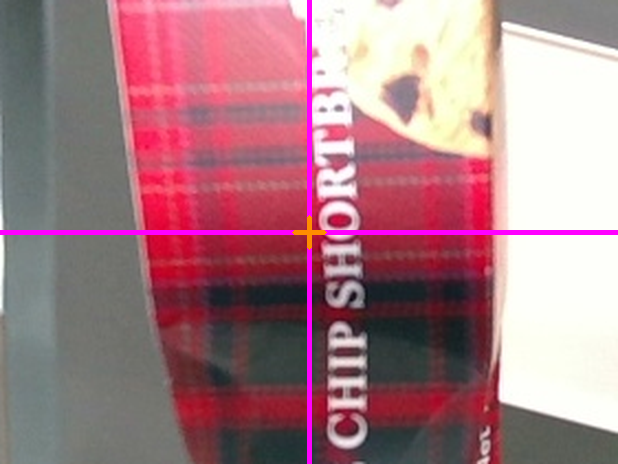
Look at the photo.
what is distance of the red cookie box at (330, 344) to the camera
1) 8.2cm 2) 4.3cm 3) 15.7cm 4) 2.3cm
1) 8.2cm
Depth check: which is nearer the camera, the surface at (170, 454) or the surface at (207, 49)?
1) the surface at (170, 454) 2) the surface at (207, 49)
2) the surface at (207, 49)
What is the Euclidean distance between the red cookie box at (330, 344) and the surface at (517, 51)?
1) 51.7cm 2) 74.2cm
1) 51.7cm
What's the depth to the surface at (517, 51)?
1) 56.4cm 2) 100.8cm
1) 56.4cm
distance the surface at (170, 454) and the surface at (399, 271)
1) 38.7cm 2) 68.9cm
2) 68.9cm
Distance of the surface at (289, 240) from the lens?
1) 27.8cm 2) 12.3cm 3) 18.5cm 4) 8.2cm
4) 8.2cm
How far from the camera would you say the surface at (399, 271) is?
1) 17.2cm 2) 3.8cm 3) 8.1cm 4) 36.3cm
3) 8.1cm
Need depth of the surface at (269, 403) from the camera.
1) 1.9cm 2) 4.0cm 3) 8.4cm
3) 8.4cm
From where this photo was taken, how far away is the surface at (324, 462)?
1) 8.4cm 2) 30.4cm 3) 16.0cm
1) 8.4cm
